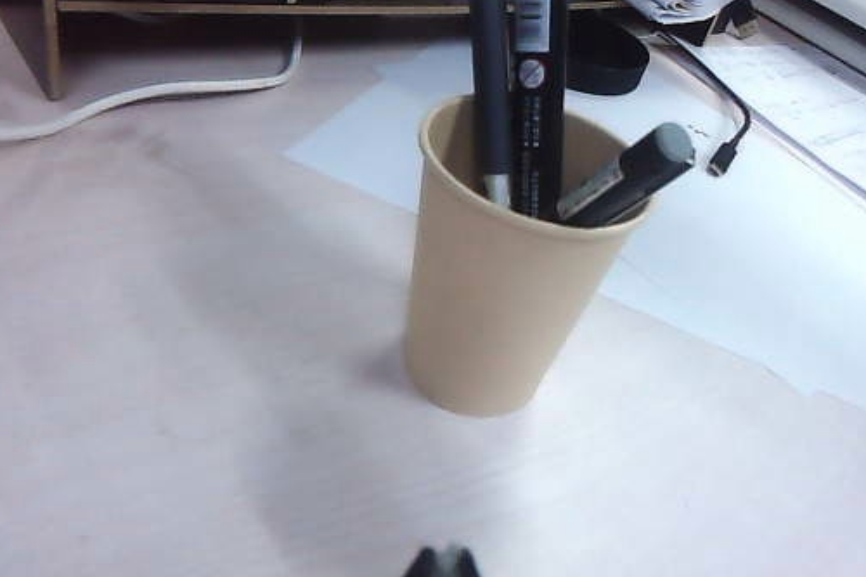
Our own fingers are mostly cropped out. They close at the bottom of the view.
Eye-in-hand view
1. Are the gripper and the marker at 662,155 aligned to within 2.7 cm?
no
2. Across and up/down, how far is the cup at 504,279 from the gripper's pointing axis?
0.2 cm to the right, 3.2 cm down
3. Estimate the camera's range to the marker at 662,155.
19.9 cm
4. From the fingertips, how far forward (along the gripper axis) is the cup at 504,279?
12.5 cm
